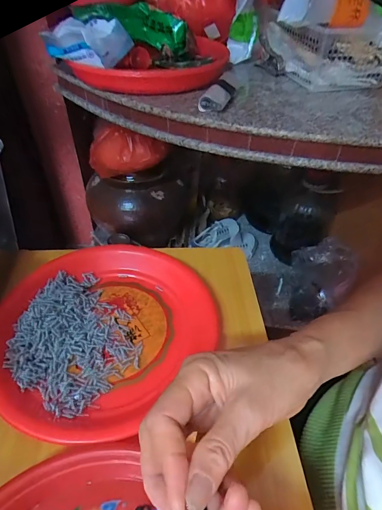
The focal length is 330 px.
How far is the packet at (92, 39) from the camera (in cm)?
60.9
